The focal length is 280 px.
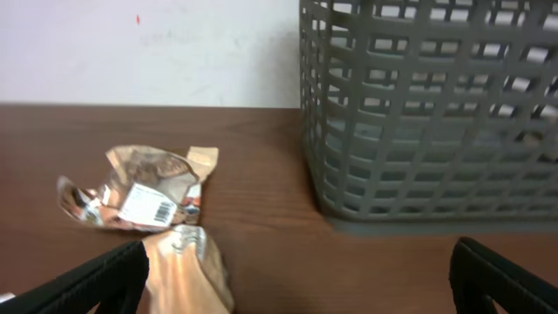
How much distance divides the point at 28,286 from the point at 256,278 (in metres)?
0.205

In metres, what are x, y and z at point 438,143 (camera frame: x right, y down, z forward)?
(0.131, -0.012, 0.234)

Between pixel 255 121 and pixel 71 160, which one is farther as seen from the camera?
pixel 255 121

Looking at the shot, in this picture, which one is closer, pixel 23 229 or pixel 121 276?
pixel 121 276

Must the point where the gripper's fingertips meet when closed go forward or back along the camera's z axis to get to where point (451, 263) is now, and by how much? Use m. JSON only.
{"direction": "back", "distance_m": 0.021}

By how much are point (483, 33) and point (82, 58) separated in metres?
0.646

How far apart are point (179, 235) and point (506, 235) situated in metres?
0.372

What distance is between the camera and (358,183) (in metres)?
0.263

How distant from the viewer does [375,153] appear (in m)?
0.249

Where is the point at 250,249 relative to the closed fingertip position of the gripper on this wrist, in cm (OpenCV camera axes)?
(-3.1, 6.4, 20.5)

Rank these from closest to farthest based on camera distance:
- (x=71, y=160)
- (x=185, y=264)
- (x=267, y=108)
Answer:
(x=185, y=264)
(x=71, y=160)
(x=267, y=108)

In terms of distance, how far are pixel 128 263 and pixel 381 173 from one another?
21.5cm

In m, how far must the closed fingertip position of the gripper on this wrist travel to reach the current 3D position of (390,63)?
0.157

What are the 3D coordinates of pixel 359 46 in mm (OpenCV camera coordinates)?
(54, -76, 194)

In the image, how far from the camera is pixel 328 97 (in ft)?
0.789

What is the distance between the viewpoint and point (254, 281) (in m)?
0.270

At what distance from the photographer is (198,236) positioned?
0.237 meters

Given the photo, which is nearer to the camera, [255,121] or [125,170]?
[125,170]

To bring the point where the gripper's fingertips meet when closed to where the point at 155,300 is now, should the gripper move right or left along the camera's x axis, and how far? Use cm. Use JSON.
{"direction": "left", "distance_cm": 10.2}

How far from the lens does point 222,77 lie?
23.06 inches

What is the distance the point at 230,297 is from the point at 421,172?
8.04 inches

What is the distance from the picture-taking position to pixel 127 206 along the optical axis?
0.284m

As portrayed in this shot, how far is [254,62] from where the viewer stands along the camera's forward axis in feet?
1.879

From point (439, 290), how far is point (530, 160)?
0.252 meters

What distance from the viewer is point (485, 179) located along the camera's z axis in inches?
10.45

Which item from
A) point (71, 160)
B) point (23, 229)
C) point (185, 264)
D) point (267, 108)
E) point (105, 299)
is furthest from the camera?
point (267, 108)

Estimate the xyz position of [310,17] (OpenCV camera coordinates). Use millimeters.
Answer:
(29, -137, 276)
